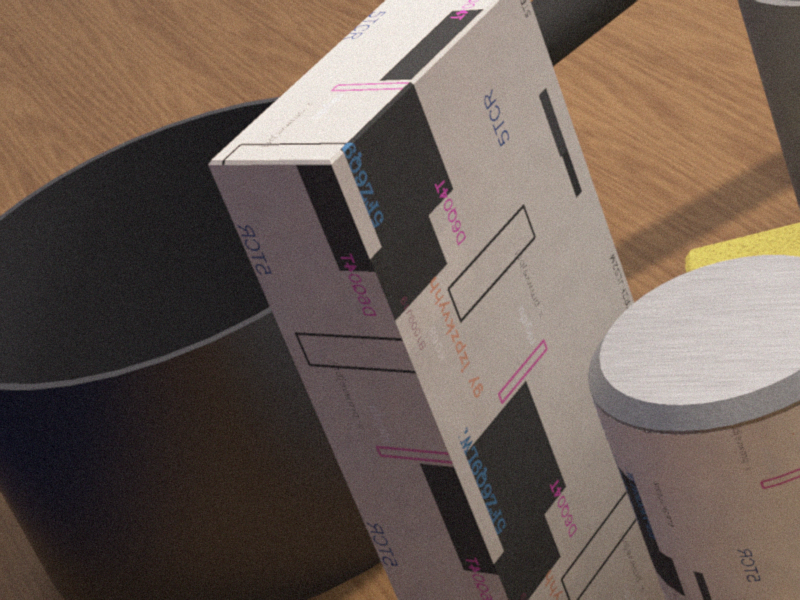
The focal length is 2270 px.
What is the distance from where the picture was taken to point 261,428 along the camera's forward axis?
0.661 meters

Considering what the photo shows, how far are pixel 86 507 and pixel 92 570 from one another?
0.095 ft

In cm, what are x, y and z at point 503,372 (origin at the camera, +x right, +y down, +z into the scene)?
(2.5, 1.8, 55.7)

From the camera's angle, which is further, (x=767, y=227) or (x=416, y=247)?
(x=767, y=227)

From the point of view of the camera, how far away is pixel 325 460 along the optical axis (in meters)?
0.673

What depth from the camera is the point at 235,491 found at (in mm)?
669

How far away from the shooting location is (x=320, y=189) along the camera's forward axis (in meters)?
0.510

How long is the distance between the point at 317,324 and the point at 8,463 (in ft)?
0.614

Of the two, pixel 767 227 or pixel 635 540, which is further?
pixel 767 227

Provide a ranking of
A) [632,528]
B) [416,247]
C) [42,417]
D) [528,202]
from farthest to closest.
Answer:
[42,417]
[632,528]
[528,202]
[416,247]

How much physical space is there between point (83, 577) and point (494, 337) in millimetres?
211

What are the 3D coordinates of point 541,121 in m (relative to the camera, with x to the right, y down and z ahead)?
(0.035, -0.045, 0.566)

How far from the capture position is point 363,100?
0.525 meters

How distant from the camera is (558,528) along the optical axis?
0.578 m

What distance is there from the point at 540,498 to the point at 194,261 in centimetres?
27.4

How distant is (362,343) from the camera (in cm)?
53.4

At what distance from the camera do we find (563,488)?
0.579 meters

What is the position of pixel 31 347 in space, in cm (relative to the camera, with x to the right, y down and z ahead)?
(-12.7, 1.6, 78.4)

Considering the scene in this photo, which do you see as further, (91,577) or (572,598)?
(91,577)

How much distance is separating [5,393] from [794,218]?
0.285m

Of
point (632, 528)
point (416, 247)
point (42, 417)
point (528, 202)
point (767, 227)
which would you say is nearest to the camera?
point (416, 247)

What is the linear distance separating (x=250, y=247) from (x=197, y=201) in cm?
27.3

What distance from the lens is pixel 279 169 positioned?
0.513 meters
